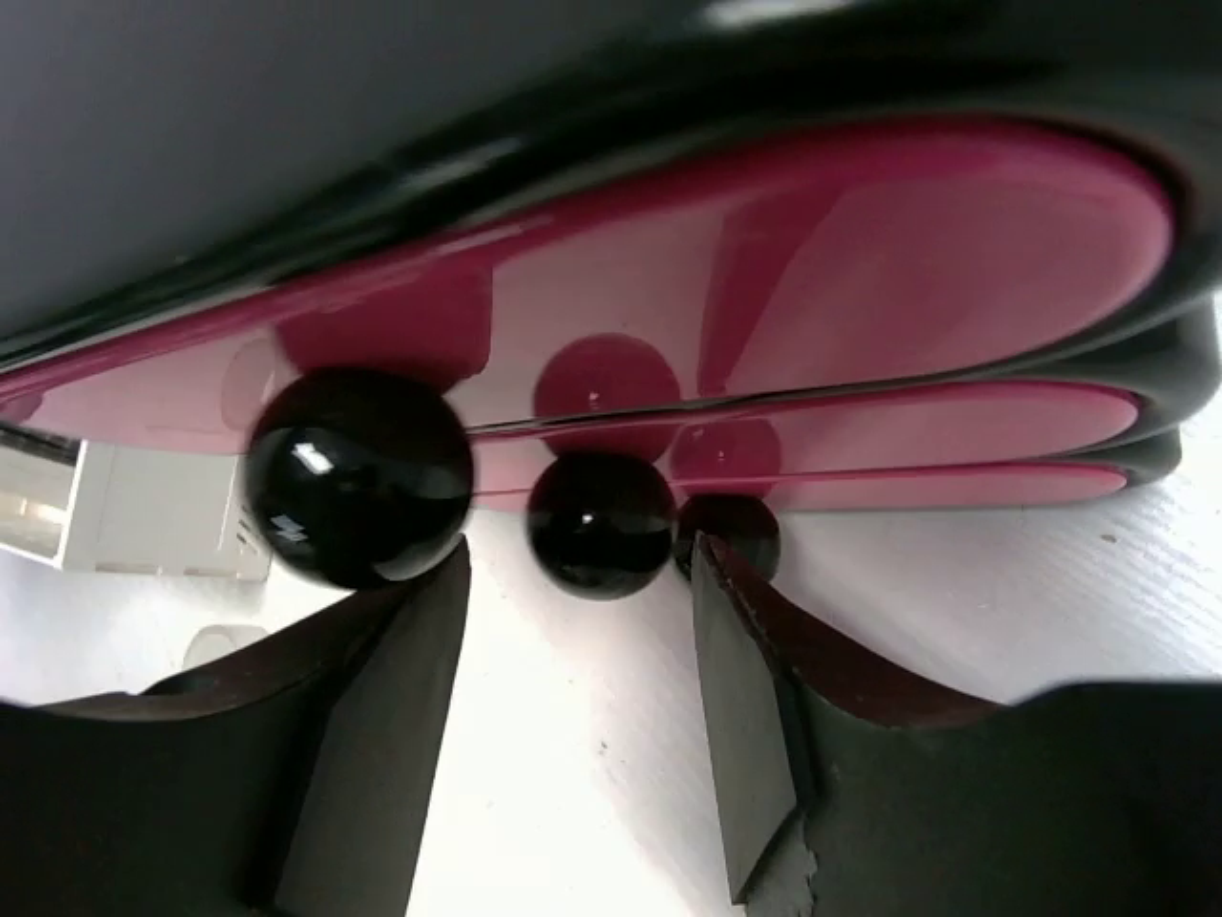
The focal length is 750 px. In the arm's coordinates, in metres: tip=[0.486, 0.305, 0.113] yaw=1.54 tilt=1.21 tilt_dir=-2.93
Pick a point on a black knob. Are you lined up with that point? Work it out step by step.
Black knob: at (358, 463)
Going straight down, the gripper lands at: (580, 552)
Error right in the image ≈ 0.013 m (as if seen from straight overhead; perspective puts the point's pixel left of the landing spot)
Error up in the image ≈ 0.002 m
Image right, in the arm's axes = (cos(yaw), sin(yaw)) = (cos(1.54), sin(1.54)) = (0.031, 1.000)
Image up, in the arm's axes = (-sin(yaw), cos(yaw)) = (-1.000, 0.031)
Move = error right × image right + error up × image up = 0.013 × (0.031, 1.000) + 0.002 × (-1.000, 0.031) = (-0.002, 0.013) m
Target = tip + move = (0.486, 0.305) + (-0.002, 0.013) = (0.484, 0.318) m
Length of the move = √((-0.002)² + 0.013²) = 0.013 m
Lined up (within 0.02 m)? 0.013 < 0.02, so yes
